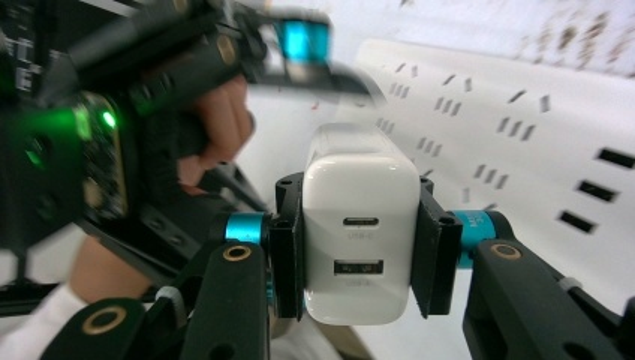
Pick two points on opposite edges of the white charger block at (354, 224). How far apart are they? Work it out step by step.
Actual size ≈ 2.9 cm
Edges: (306, 224), (415, 224)
Size in the image = 415 - 306 = 109 px
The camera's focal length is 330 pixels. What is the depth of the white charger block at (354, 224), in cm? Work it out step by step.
Distance = focal length * actual size / size in the image = 330 * 2.9 / 109 = 8.8 cm
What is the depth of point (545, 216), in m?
0.139
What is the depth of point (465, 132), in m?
0.175
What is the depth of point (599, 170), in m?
0.126
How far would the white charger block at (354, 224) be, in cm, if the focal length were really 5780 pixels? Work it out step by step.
Distance = focal length * actual size / size in the image = 5780 * 2.9 / 109 = 153.8 cm
